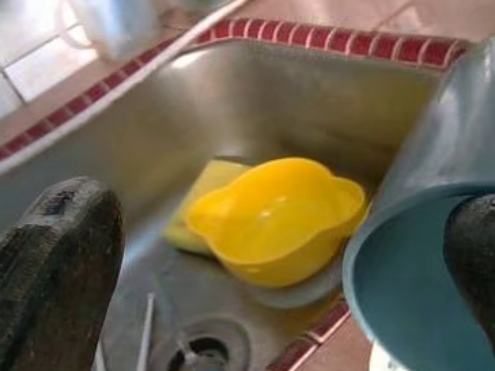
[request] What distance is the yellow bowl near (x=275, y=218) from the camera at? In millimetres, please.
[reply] Roughly 445mm.
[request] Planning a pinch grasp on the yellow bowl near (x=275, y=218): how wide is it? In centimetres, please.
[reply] Something like 10.6cm.
